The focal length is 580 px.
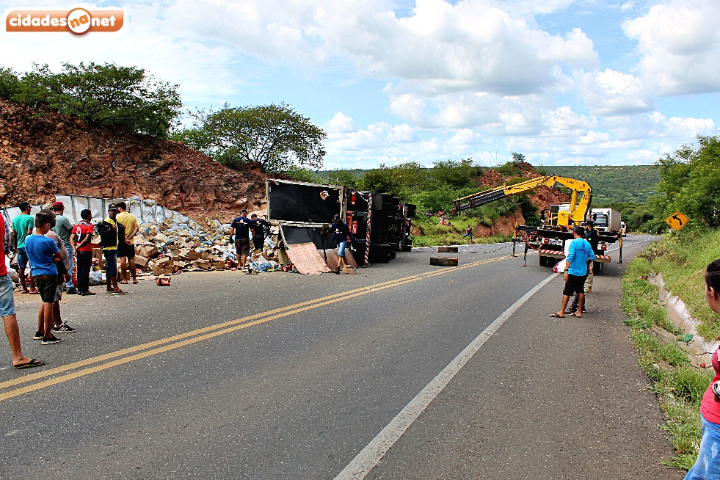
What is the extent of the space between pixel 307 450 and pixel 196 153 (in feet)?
96.4

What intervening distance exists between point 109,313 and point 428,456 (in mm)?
7075

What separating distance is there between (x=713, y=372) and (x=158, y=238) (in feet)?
51.9

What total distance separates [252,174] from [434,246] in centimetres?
1212

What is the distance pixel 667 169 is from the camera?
40920 millimetres

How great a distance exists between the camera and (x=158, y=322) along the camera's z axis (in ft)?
28.7

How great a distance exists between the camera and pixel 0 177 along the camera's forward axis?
22.0m

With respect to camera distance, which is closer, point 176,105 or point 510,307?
point 510,307

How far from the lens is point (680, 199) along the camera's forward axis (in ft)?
73.6

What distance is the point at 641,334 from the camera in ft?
28.7

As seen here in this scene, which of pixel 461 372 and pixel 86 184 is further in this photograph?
pixel 86 184

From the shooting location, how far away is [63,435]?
14.4 ft

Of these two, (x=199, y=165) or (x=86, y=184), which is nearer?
(x=86, y=184)

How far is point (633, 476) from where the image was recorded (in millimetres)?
4028

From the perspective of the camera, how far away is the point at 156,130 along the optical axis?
29.0 meters

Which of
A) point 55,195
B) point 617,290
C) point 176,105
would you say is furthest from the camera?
point 176,105

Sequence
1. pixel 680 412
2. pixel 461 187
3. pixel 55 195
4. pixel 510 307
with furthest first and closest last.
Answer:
1. pixel 461 187
2. pixel 55 195
3. pixel 510 307
4. pixel 680 412

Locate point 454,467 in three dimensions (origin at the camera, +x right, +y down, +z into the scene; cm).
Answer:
(67, 161, 408)

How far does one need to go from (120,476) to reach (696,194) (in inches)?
849

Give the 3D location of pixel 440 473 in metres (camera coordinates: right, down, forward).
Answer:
(0.56, 1.61, 3.99)

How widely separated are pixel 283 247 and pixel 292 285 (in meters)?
4.67

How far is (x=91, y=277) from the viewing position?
13561 mm

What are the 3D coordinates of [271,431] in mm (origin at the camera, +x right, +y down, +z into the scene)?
(-696, 1517, 4564)
